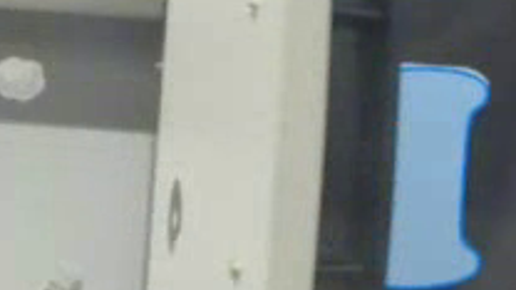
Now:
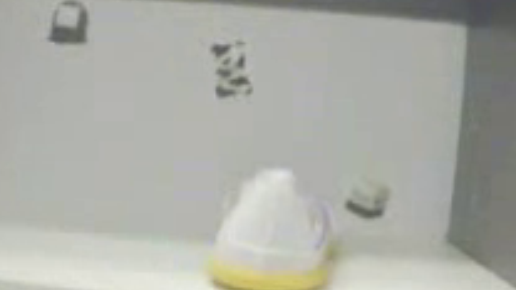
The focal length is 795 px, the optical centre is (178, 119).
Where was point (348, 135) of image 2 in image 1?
[43, 234]
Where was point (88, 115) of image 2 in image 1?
out of view
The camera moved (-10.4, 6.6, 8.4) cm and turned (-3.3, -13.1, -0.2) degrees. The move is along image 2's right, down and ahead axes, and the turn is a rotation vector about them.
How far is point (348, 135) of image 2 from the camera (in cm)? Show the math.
Same point in image 1: (43, 234)
Lens distortion: too large to triangulate
Depth by eye ~ 67.1 cm
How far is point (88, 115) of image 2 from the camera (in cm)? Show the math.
Same point in image 1: out of view, so can't triangulate
Depth by eye ~ 69.0 cm
